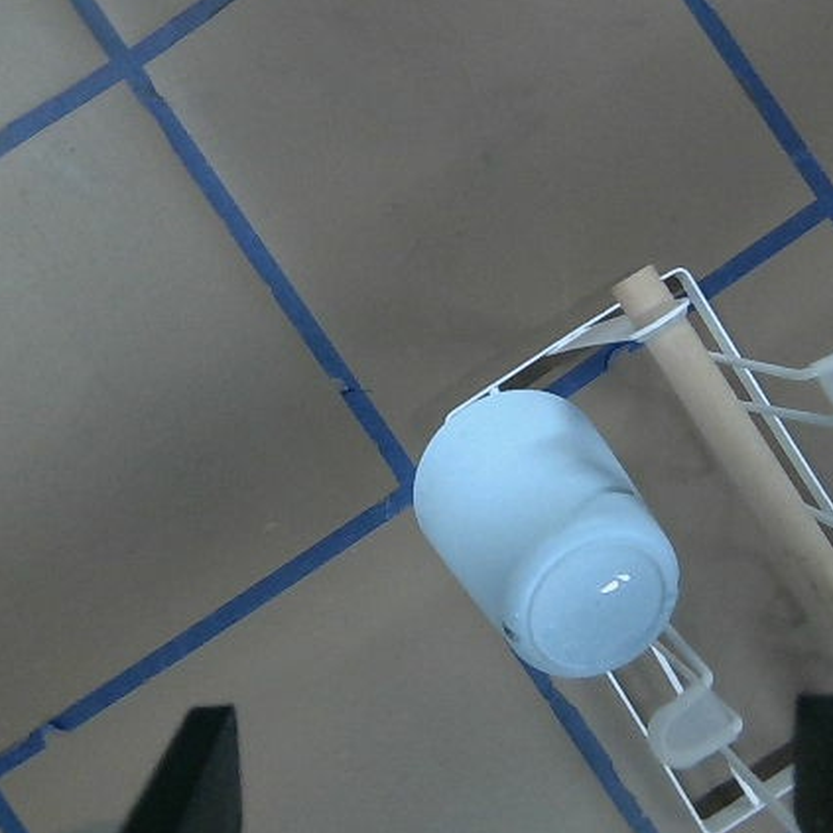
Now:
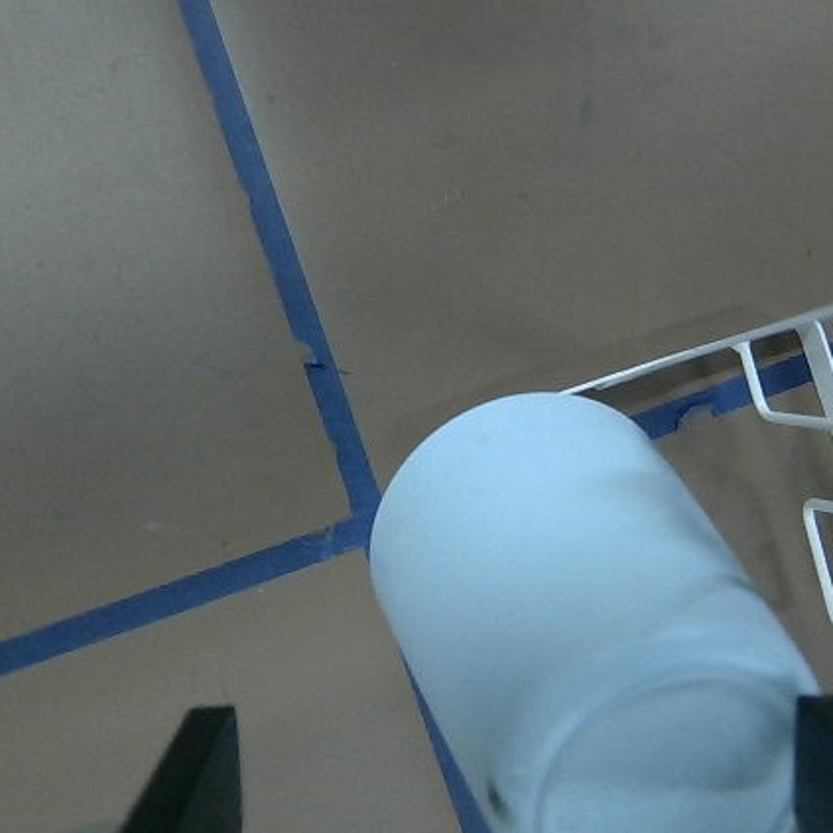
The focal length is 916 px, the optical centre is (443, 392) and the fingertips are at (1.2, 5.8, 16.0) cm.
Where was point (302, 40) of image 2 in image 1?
[276, 165]
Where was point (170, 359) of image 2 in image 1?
[249, 412]
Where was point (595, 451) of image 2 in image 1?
[532, 427]
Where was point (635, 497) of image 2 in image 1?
[558, 451]
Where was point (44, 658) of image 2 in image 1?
[225, 628]
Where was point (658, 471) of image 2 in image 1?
[571, 429]
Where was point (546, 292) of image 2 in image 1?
[492, 297]
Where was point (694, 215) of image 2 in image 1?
[582, 214]
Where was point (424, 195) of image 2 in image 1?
[390, 252]
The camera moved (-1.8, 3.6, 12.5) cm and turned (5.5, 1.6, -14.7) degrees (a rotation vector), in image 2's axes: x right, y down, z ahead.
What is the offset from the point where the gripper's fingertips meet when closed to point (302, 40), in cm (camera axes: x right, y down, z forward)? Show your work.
Same point in image 1: (276, 165)
Lens distortion: small
Corrected for the turn = (276, 165) rotated by (-5.5, -1.6, 14.7) degrees = (305, 217)
Disparity in y = 217 − 40 = 177 px
Pixels from centre = 217 − 392 = -175 px
Depth = (focal length × move down − pixels from centre × move ahead) / disparity = (916 × 3.6 − (-175) × 12.5) / 177 = (3297.6 − (-2187.5)) / 177 = 5485.1 / 177 = 31.0 cm
Right of the camera = (x − centre x) × depth / focal length = (302 − 443) × 31.0 / 916 = -4.8 cm
Down from the camera = (y − centre y) × depth / focal length = (40 − 392) × 31.0 / 916 = -11.9 cm
Offset = (right, down, depth) − fingertips = (-4.8, -11.9, 31.0) − (1.2, 5.8, 16.0) = (-6.0, -17.7, 15.0) cm
Between the fingers? no
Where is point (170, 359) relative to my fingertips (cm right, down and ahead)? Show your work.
Same point in image 1: (249, 412)
Lens distortion: small
Corrected for the turn = (249, 412) rotated by (-5.5, -1.6, 14.7) degrees = (212, 446)
Disparity in y = 446 − 359 = 87 px
Pixels from centre = 446 − 392 = 54 px
Depth = (focal length × move down − pixels from centre × move ahead) / disparity = (916 × 3.6 − 54 × 12.5) / 87 = (3297.6 − 675) / 87 = 2622.6 / 87 = 30.1 cm
Right of the camera = (x − centre x) × depth / focal length = (170 − 443) × 30.1 / 916 = -9.0 cm
Down from the camera = (y − centre y) × depth / focal length = (359 − 392) × 30.1 / 916 = -1.1 cm
Offset = (right, down, depth) − fingertips = (-9.0, -1.1, 30.1) − (1.2, 5.8, 16.0) = (-10.2, -6.9, 14.1) cm
Between the fingers? no
